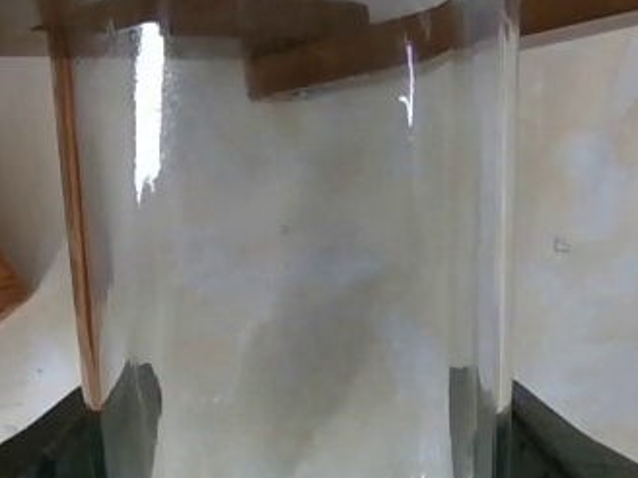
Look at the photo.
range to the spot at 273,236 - 0.097 metres.
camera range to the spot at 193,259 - 0.098 metres.
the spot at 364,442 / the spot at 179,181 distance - 0.038 metres.
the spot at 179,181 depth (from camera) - 0.096 metres.
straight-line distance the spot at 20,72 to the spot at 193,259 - 0.112 metres.
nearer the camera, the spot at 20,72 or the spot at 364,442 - The spot at 364,442.
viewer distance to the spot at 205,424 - 0.102 metres.
